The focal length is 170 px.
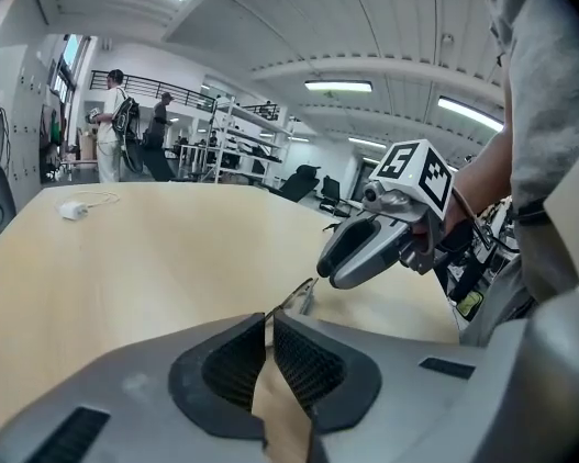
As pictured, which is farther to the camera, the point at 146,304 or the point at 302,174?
the point at 302,174

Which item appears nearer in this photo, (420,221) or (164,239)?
(420,221)

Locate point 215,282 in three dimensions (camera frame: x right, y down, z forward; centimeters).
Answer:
(-9.5, 6.7, 19.7)

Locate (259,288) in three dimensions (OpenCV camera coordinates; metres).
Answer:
(-0.040, 0.078, 0.218)

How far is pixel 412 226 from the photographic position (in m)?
0.157

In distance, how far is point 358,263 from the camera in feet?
0.542

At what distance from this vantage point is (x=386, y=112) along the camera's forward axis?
3.159 metres

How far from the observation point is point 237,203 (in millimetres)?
576

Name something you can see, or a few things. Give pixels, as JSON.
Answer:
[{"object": "glasses", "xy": [300, 292]}]

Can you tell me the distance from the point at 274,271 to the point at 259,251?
6.0 centimetres

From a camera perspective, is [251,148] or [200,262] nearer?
[200,262]

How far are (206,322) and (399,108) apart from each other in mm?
4501

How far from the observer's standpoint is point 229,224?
1.256 feet

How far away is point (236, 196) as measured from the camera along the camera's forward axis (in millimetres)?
667

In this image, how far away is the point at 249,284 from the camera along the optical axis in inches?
8.55

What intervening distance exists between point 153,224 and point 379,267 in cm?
38.1

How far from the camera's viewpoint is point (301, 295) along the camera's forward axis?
0.229m

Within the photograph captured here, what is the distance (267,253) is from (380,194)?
0.700ft
